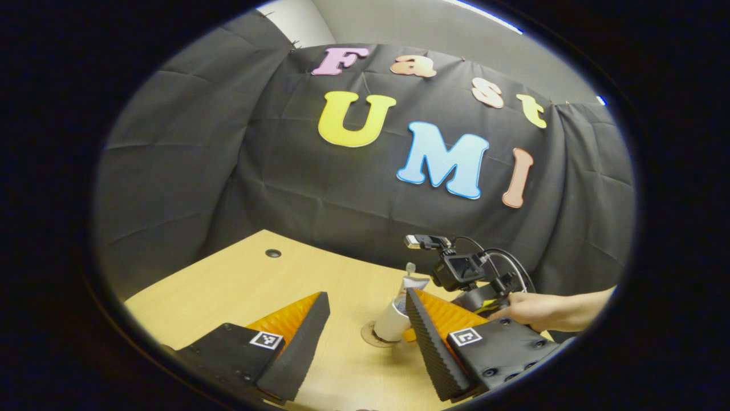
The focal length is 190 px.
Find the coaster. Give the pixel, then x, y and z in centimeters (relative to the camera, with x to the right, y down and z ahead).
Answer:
[373, 338], at (1.7, 33.5, 33.1)

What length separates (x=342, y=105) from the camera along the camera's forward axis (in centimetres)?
80.3

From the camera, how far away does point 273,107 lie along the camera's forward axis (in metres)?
0.85

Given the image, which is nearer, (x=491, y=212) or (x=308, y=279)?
(x=308, y=279)

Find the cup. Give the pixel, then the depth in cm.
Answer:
(392, 321), 30.8 cm

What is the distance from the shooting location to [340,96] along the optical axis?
0.80m

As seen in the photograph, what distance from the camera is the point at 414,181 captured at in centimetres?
81.0

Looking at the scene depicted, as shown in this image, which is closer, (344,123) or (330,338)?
(330,338)

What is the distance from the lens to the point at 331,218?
0.88 m

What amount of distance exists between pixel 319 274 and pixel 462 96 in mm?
1190

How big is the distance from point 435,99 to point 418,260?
957 mm

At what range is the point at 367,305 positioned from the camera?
0.46 metres

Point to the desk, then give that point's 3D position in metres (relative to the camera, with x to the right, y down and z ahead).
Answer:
(256, 279), at (-0.313, 0.221, 0.421)

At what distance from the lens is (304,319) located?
0.10 meters

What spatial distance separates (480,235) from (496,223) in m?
0.12

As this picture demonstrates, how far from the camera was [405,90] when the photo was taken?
2.478ft

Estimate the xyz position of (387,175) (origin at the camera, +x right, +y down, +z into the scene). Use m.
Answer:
(0.098, -0.191, 0.823)

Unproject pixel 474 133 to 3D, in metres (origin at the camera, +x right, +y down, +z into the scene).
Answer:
(0.551, -0.456, 0.733)

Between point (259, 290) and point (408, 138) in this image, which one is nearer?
point (259, 290)

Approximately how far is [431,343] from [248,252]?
66.6cm
